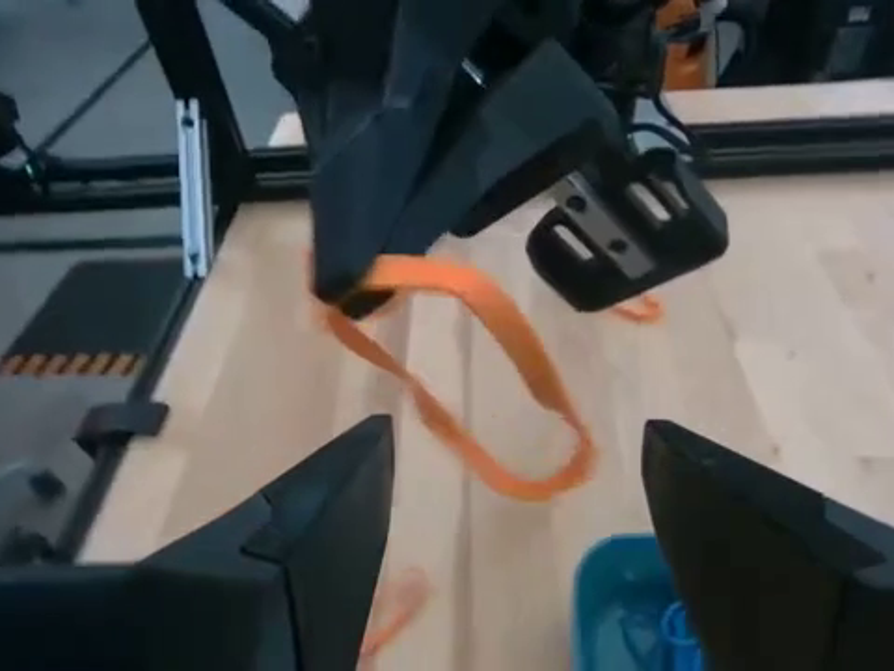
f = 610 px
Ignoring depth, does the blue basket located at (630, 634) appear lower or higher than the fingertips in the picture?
Lower.

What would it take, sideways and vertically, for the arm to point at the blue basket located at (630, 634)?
Right: 2.8 inches, down: 7.4 inches.

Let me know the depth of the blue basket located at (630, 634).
11.8 inches.

